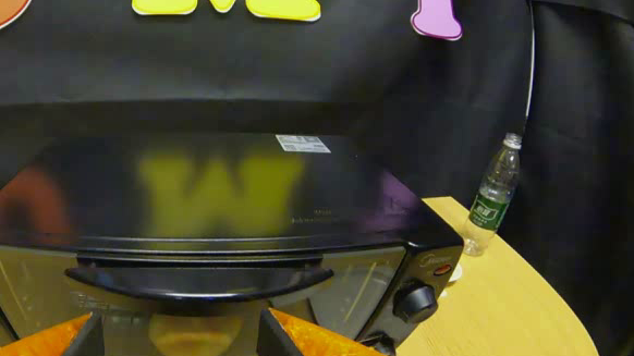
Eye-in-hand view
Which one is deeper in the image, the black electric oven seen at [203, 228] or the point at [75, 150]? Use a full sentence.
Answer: From the camera's viewpoint, the farther of the point at [75, 150] and the black electric oven seen at [203, 228] is the point at [75, 150].
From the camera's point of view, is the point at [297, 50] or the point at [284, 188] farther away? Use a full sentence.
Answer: From the camera's viewpoint, the farther of the point at [284, 188] and the point at [297, 50] is the point at [297, 50].
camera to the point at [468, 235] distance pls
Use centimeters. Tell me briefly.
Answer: The point at [468, 235] is at a depth of 52.2 cm.
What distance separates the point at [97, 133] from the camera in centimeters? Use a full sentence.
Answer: The estimated depth of the point at [97, 133] from the camera is 46.9 cm.
